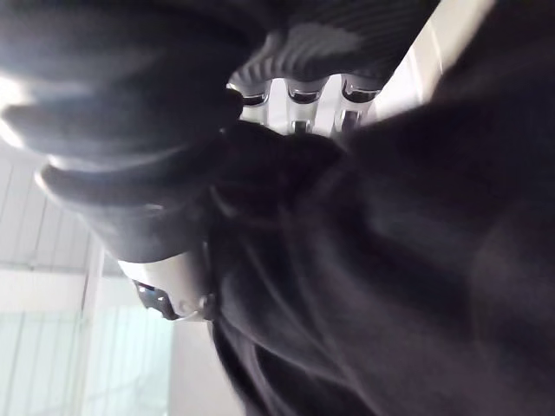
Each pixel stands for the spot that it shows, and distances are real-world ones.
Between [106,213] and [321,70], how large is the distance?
2.81 inches

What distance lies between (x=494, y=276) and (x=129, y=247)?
92 mm

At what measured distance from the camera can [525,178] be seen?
7.7 centimetres

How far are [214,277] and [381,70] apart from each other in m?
0.089

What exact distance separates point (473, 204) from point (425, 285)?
0.032 m

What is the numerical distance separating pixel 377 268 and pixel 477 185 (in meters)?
0.050

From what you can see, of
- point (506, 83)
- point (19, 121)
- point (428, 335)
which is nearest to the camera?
point (19, 121)

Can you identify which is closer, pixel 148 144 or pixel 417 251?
pixel 148 144

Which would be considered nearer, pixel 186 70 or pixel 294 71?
pixel 186 70

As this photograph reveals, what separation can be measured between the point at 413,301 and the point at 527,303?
0.076 ft

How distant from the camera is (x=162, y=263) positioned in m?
0.074

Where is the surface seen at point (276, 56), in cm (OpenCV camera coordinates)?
(0.1, -4.1, 6.7)

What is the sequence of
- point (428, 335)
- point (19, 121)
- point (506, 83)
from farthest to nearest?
point (506, 83) > point (428, 335) > point (19, 121)

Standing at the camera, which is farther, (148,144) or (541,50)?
(541,50)

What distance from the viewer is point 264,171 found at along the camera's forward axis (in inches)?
3.39

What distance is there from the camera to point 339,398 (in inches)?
3.32

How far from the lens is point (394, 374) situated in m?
0.068

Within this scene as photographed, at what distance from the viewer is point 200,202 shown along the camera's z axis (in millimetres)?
71

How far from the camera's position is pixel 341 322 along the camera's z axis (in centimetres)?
7.0

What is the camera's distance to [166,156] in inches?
2.07

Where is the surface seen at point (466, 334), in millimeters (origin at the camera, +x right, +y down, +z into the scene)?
(50, 30, 67)

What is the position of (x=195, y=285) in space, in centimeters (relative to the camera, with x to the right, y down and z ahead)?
(-2.3, 2.1, 8.1)

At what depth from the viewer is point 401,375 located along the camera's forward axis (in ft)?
0.223
